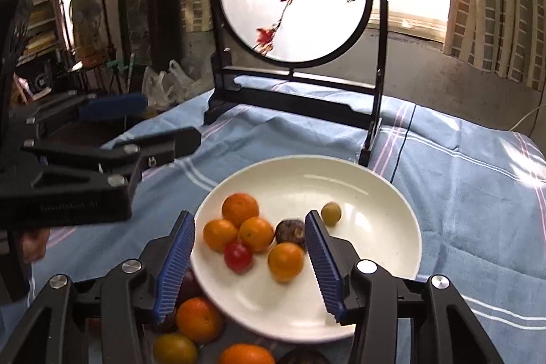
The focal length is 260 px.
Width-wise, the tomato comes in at 3.2 cm.
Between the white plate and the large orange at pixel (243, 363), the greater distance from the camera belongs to the white plate.
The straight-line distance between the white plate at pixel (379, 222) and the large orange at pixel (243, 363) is 22.5 cm.
